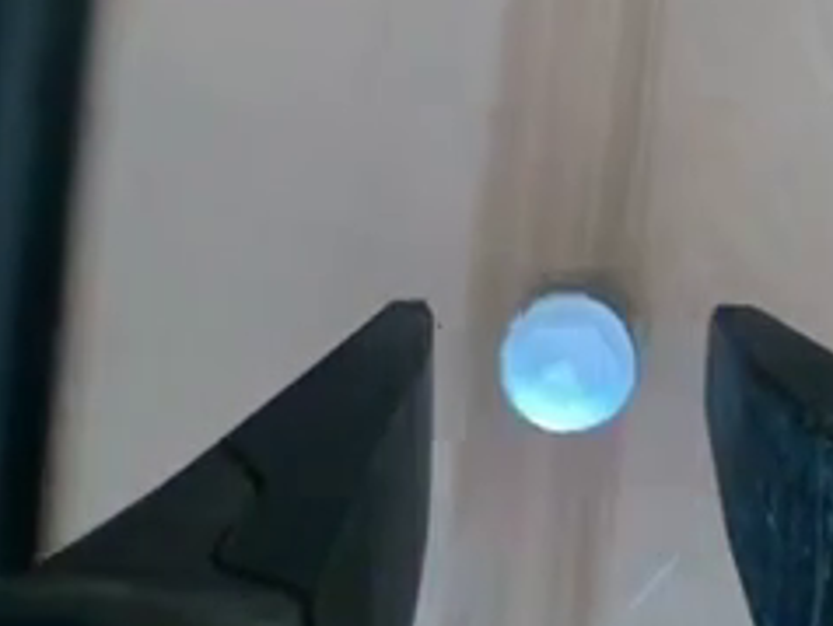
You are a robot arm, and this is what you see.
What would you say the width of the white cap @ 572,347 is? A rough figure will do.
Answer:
roughly 2 centimetres
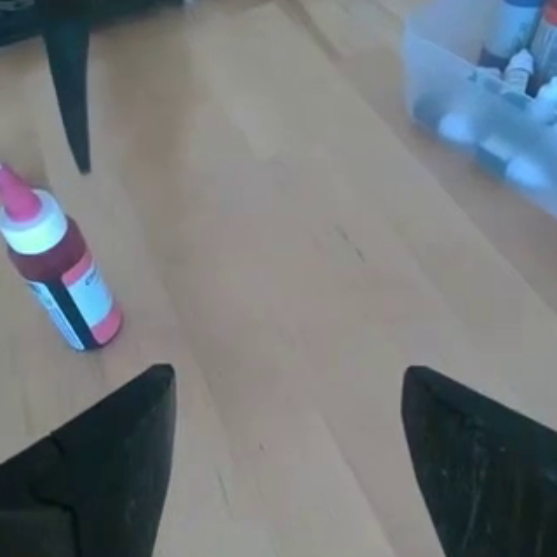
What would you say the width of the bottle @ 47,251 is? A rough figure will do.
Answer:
roughly 3 centimetres
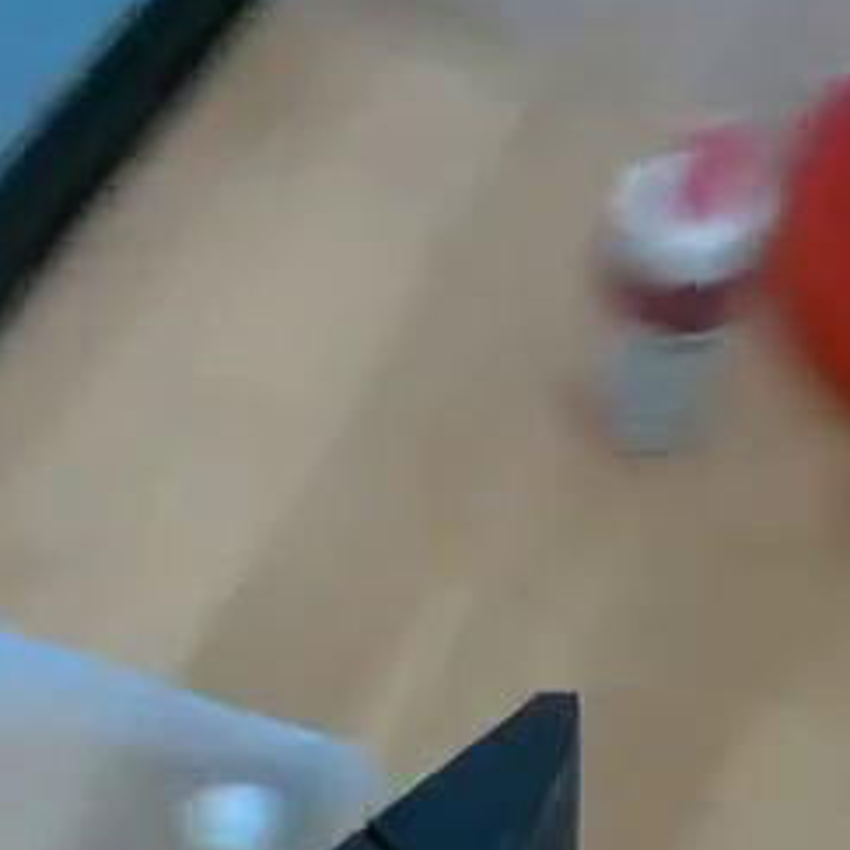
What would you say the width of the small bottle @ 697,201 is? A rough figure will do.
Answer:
roughly 3 centimetres
